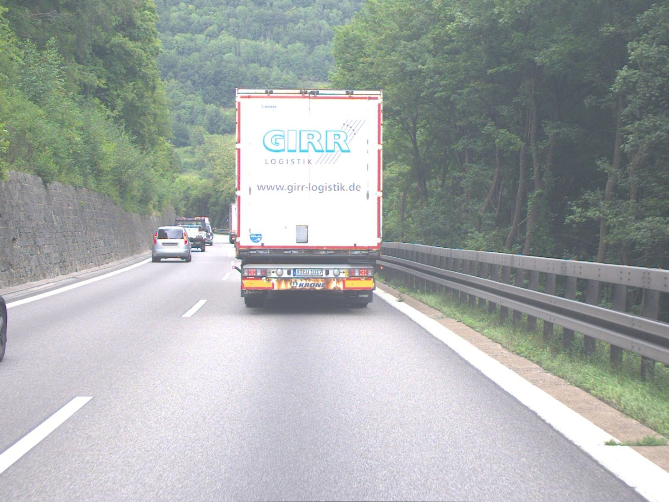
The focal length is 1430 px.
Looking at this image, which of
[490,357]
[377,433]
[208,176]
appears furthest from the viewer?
[208,176]

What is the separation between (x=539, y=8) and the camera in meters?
36.9

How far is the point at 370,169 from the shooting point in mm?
24219

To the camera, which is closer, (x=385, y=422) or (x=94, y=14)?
(x=385, y=422)

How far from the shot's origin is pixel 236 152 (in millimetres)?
24195

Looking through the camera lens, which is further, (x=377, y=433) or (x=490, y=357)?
(x=490, y=357)

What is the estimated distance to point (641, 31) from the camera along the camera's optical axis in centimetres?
2859

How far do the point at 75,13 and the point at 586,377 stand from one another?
61556 millimetres

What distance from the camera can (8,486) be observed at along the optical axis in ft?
28.7

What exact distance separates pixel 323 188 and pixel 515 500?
52.9ft

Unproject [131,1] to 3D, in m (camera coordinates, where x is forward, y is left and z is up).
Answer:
(71.27, 10.08, 12.34)

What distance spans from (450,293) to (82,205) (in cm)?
2207

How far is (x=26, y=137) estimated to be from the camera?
40483 millimetres

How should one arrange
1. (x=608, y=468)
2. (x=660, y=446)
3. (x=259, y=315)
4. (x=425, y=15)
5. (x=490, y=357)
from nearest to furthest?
(x=608, y=468), (x=660, y=446), (x=490, y=357), (x=259, y=315), (x=425, y=15)

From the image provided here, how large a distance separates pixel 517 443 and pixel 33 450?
346cm

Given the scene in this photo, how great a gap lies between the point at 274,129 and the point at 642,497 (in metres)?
16.4

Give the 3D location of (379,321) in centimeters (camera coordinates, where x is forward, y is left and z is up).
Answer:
(2455, -77, -119)

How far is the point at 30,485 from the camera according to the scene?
876cm

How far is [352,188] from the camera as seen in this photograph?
954 inches

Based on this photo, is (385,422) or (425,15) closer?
(385,422)

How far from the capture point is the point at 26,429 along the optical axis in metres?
11.2

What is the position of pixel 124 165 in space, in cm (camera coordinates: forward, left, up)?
(6326, 927, 374)

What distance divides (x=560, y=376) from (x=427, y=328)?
765cm
